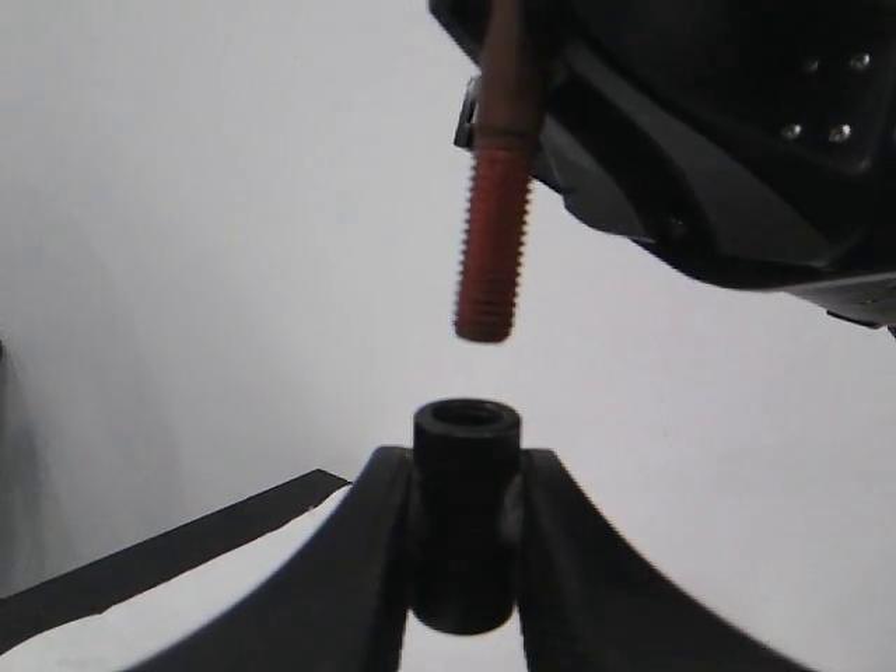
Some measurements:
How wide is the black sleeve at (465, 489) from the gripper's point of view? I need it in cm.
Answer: The physical width of the black sleeve at (465, 489) comes out to 1.3 cm.
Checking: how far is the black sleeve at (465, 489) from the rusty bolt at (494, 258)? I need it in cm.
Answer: The distance from the black sleeve at (465, 489) to the rusty bolt at (494, 258) is 3.8 cm.
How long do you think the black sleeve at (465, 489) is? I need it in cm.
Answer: From one end to the other, the black sleeve at (465, 489) is roughly 3.5 cm.
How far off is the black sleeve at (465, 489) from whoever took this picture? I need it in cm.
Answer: Looking through the camera, the black sleeve at (465, 489) is about 10.1 cm away.
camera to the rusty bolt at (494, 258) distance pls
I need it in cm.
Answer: The camera sees the rusty bolt at (494, 258) at a depth of 8.1 cm.
